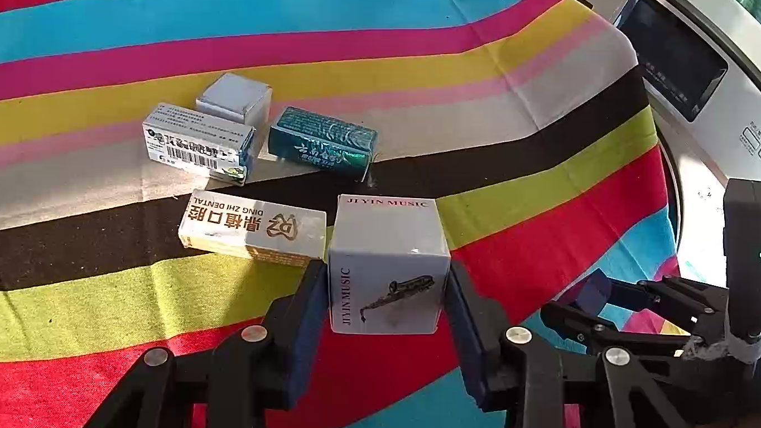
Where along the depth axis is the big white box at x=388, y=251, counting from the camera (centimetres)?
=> About 10.4 cm.
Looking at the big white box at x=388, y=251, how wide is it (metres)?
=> Maybe 0.038 m.
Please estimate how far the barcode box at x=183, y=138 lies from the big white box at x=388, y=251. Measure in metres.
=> Looks like 0.149 m.
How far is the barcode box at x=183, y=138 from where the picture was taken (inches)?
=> 7.0 in, roughly.
